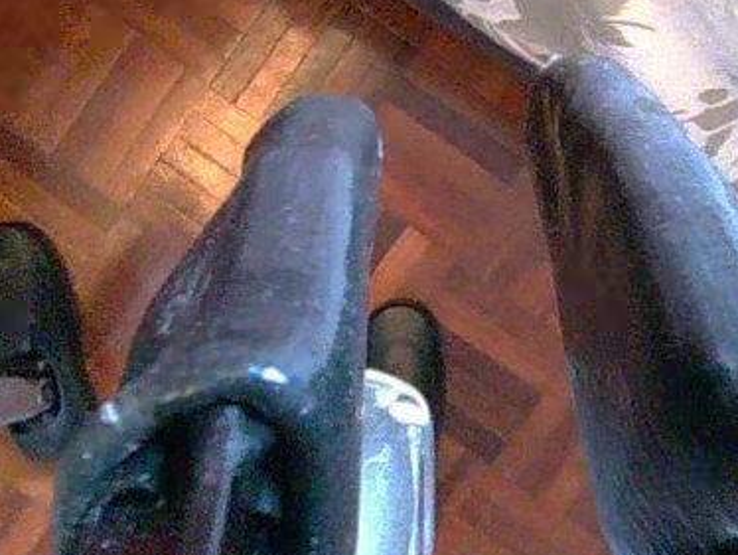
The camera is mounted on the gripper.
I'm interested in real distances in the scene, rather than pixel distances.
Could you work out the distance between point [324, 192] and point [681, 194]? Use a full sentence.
Point [681, 194] lies at a distance from point [324, 192] of about 3.1 cm.
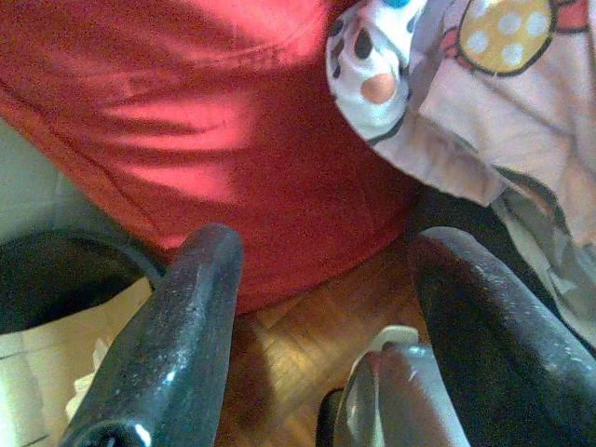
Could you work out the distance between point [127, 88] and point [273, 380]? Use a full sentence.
Point [273, 380] lies at a distance from point [127, 88] of about 49.9 cm.
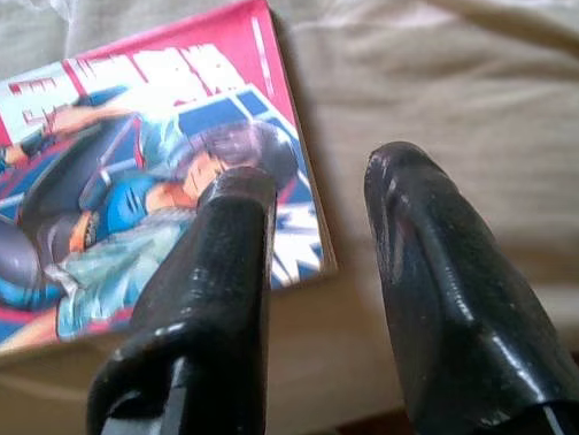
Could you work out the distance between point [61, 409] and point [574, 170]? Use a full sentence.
Point [574, 170] lies at a distance from point [61, 409] of about 24.3 cm.
